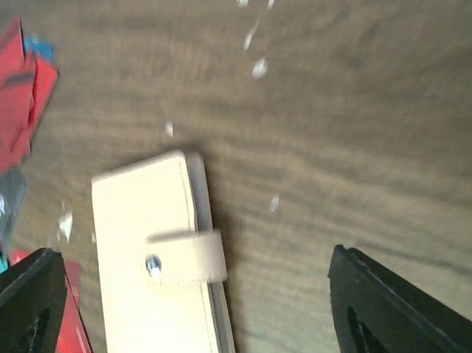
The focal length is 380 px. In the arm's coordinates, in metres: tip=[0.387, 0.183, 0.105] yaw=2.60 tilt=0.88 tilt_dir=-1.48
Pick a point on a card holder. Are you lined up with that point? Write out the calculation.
Card holder: at (164, 274)
Where the gripper would land if it went straight down: (316, 251)
Error right in the image ≈ -0.068 m
Error up in the image ≈ -0.013 m
Image right, in the arm's axes = (cos(yaw), sin(yaw)) = (cos(2.60), sin(2.60)) = (-0.857, 0.516)
Image up, in the arm's axes = (-sin(yaw), cos(yaw)) = (-0.516, -0.857)
Move = error right × image right + error up × image up = -0.068 × (-0.857, 0.516) + (-0.013) × (-0.516, -0.857) = (0.065, -0.024) m
Target = tip + move = (0.387, 0.183) + (0.065, -0.024) = (0.452, 0.159) m
Distance to move = √(0.065² + (-0.024)²) = 0.069 m
Lined up (within 0.02 m)? 0.069 ≥ 0.02, so no
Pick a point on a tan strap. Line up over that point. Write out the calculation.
Tan strap: at (189, 257)
Where the gripper would land if it went straight down: (316, 251)
Error right in the image ≈ -0.053 m
Error up in the image ≈ -0.004 m
Image right, in the arm's axes = (cos(yaw), sin(yaw)) = (cos(2.60), sin(2.60)) = (-0.857, 0.516)
Image up, in the arm's axes = (-sin(yaw), cos(yaw)) = (-0.516, -0.857)
Move = error right × image right + error up × image up = -0.053 × (-0.857, 0.516) + (-0.004) × (-0.516, -0.857) = (0.047, -0.024) m
Target = tip + move = (0.387, 0.183) + (0.047, -0.024) = (0.434, 0.159) m
Distance to move = √(0.047² + (-0.024)²) = 0.053 m
Already lined up (within 0.02 m)? 0.053 ≥ 0.02, so no
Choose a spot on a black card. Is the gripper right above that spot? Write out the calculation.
Black card: at (9, 187)
Where the gripper would land if it went straight down: (316, 251)
Error right in the image ≈ -0.257 m
Error up in the image ≈ 0.041 m
Image right, in the arm's axes = (cos(yaw), sin(yaw)) = (cos(2.60), sin(2.60)) = (-0.857, 0.516)
Image up, in the arm's axes = (-sin(yaw), cos(yaw)) = (-0.516, -0.857)
Move = error right × image right + error up × image up = -0.257 × (-0.857, 0.516) + 0.041 × (-0.516, -0.857) = (0.199, -0.168) m
Target = tip + move = (0.387, 0.183) + (0.199, -0.168) = (0.586, 0.015) m
Distance to move = √(0.199² + (-0.168)²) = 0.260 m
Lined up (within 0.02 m)? 0.260 ≥ 0.02, so no
